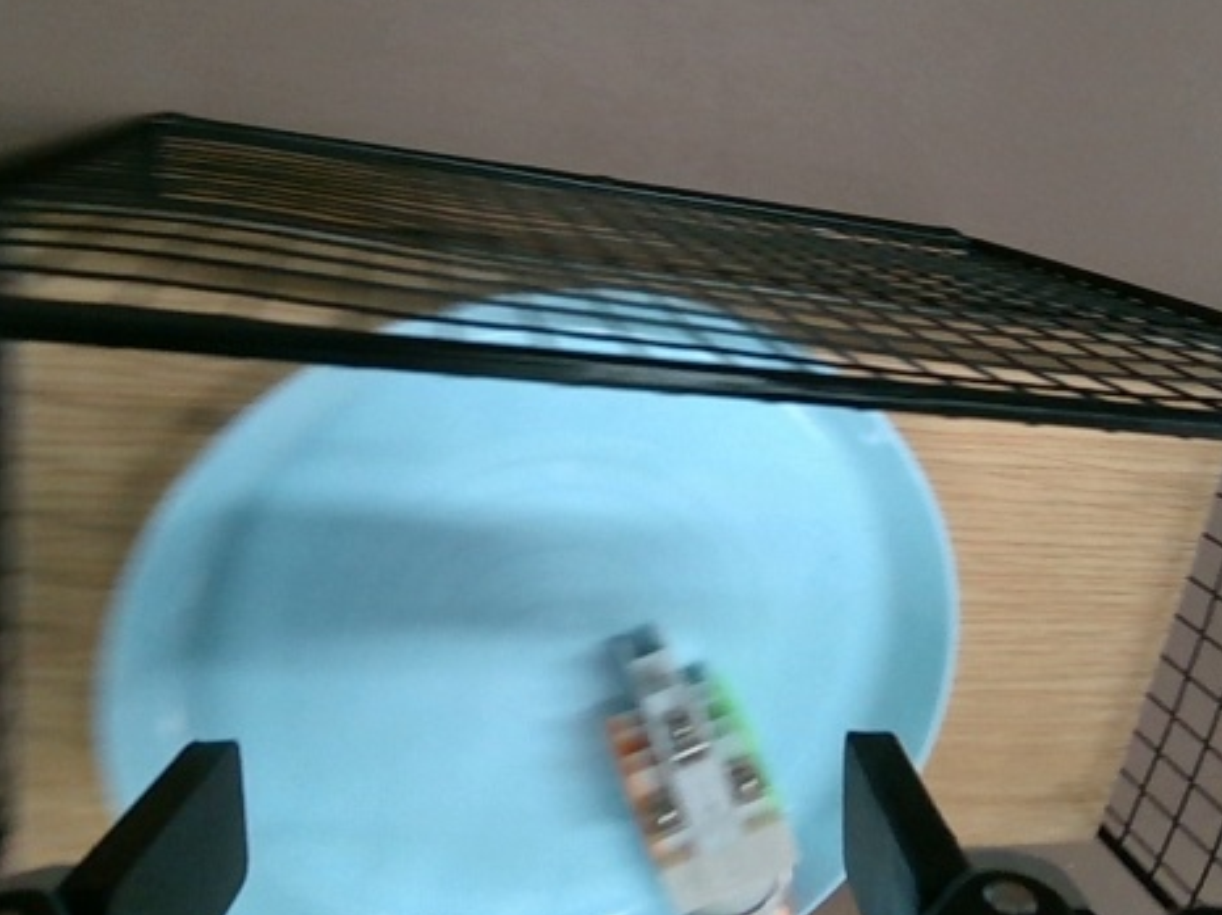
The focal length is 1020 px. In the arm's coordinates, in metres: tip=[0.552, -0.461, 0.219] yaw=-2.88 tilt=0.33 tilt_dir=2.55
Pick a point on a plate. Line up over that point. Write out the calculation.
Plate: at (386, 575)
Spot straight below the gripper: (499, 553)
Error right in the image ≈ -0.025 m
Error up in the image ≈ -0.002 m
Image right, in the arm's axes = (cos(yaw), sin(yaw)) = (cos(-2.88), sin(-2.88)) = (-0.966, -0.259)
Image up, in the arm's axes = (-sin(yaw), cos(yaw)) = (0.259, -0.966)
Move = error right * image right + error up * image up = -0.025 * (-0.966, -0.259) + (-0.002) * (0.259, -0.966) = (0.024, 0.008) m
Goal = tip + move = (0.552, -0.461) + (0.024, 0.008) = (0.576, -0.453) m
Length of the move = sqrt(0.024^2 + 0.008^2) = 0.025 m
Lined up before the move (within 0.02 m)? 0.025 >= 0.02, so no
